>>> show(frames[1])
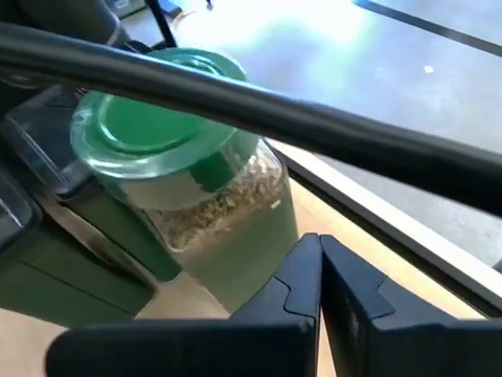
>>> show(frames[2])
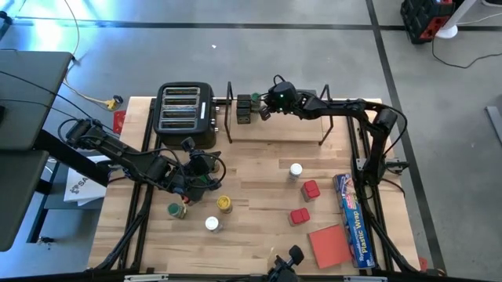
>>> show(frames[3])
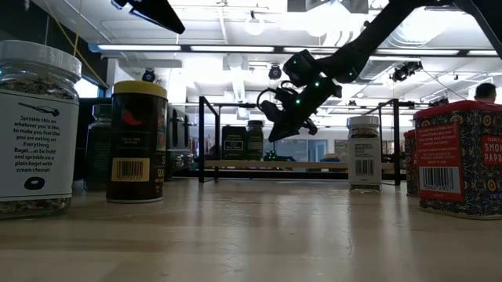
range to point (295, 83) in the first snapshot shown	60.9 inches
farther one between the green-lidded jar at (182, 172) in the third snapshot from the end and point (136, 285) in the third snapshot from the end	Point (136, 285) in the third snapshot from the end
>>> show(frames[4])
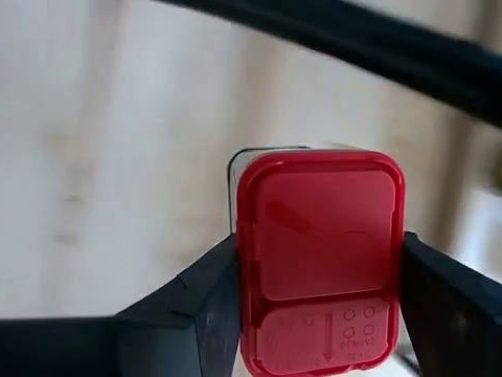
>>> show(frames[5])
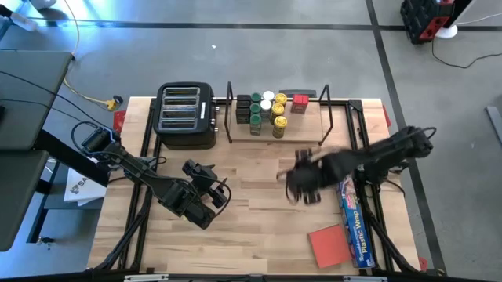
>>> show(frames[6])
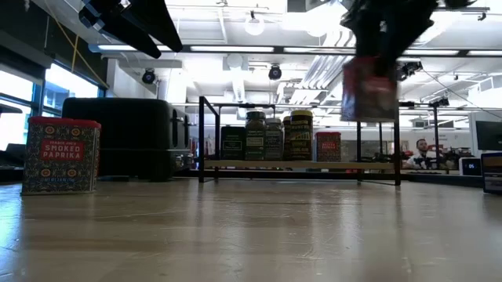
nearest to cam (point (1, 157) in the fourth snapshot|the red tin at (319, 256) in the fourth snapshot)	The red tin at (319, 256) in the fourth snapshot
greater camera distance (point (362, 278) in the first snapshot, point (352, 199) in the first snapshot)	Point (352, 199) in the first snapshot
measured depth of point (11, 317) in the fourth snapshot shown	9.4 inches
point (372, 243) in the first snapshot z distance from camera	6.2 inches
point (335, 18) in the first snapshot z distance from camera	70.0 inches
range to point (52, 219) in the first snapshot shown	4.5 inches
